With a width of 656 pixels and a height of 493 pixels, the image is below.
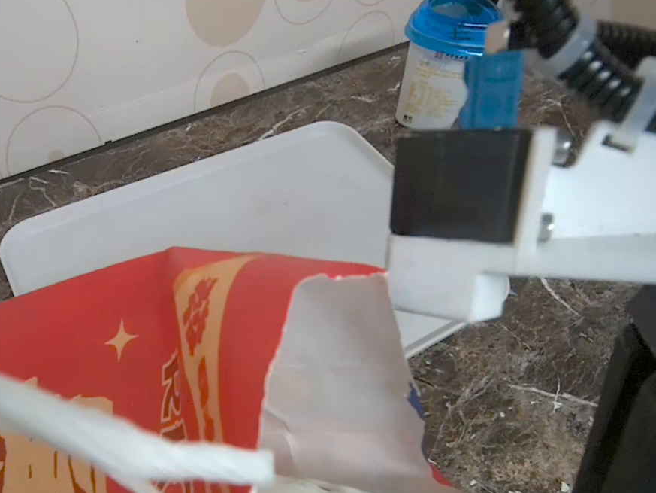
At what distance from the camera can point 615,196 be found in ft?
0.45

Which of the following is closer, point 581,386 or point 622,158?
point 622,158

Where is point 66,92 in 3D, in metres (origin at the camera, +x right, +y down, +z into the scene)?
(-0.269, -0.145, 0.503)

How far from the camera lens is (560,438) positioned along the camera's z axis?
392 mm

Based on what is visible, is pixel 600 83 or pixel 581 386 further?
pixel 581 386

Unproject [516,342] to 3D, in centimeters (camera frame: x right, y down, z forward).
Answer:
(15.0, 7.8, 44.5)

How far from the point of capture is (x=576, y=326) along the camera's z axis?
1.541 ft

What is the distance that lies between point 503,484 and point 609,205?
11.03 inches

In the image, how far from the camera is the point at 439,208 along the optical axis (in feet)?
0.45

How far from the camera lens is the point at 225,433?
0.283ft

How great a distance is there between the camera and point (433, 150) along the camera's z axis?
13.7cm

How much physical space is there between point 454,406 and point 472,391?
2.0cm

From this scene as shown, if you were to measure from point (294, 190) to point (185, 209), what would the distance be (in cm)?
11.1

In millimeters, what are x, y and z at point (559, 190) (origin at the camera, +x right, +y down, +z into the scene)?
(52, -11, 134)

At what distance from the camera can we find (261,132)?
58.4cm

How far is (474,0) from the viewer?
58.8cm

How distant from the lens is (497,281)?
0.459 feet

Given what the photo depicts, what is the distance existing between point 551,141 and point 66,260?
15.25 inches
